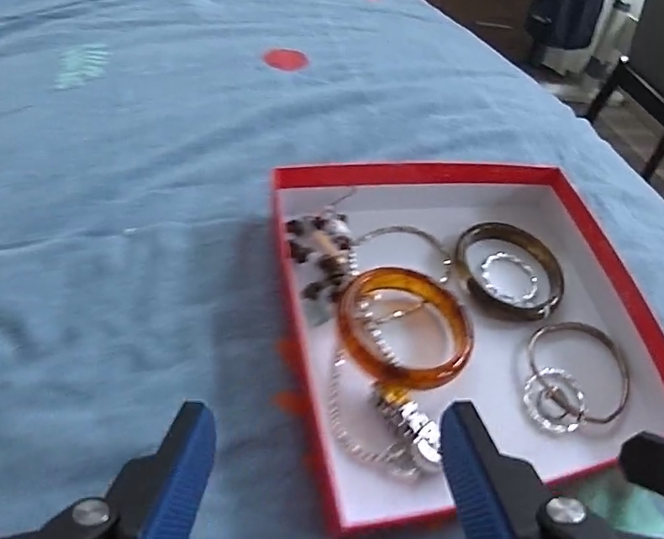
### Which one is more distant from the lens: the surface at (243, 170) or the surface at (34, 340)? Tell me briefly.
The surface at (243, 170) is the more distant one.

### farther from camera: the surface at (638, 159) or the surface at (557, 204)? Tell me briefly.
Looks like the surface at (638, 159).

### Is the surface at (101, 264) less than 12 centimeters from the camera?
no

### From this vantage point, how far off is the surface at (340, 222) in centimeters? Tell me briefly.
Roughly 30.8 centimeters from the viewpoint.

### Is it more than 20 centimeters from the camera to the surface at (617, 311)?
yes

